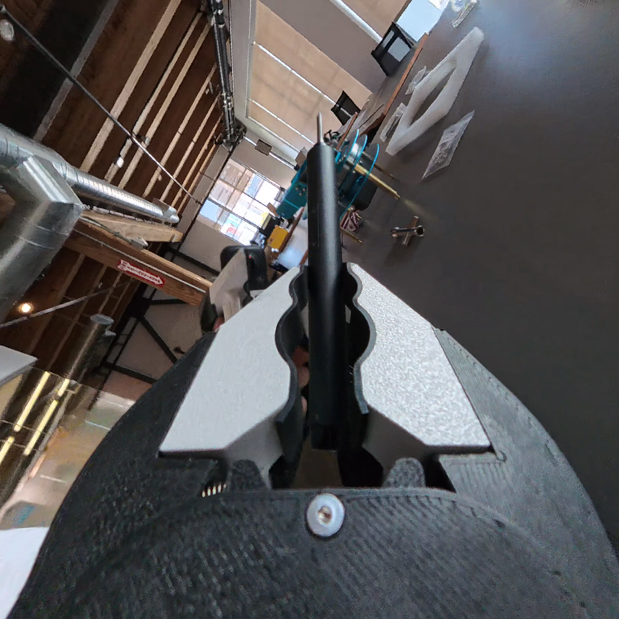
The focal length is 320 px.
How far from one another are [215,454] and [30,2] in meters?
4.12

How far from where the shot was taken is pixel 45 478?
2.56m

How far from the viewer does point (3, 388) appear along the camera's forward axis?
3391 millimetres

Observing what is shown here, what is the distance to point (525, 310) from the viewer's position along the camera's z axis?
0.466ft

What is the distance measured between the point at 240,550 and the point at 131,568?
1.5 centimetres

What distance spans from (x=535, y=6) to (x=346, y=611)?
42.8 centimetres

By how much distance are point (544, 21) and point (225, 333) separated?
0.36 m

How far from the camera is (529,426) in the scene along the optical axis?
2.58 inches

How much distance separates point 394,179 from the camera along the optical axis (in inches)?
15.20

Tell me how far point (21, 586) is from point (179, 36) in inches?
232.81

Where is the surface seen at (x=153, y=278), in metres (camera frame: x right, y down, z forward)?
(-1.596, -0.347, 3.426)

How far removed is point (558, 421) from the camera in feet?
0.36

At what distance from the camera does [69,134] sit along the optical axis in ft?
12.17

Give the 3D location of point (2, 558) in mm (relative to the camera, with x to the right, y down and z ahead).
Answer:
(-230, 186, 269)

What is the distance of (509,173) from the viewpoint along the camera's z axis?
0.19 meters

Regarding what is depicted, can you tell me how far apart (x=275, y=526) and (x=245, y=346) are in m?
0.05

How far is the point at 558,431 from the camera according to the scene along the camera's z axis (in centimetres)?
11.0

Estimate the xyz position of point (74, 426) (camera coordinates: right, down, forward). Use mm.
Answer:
(-2164, 1063, 3197)
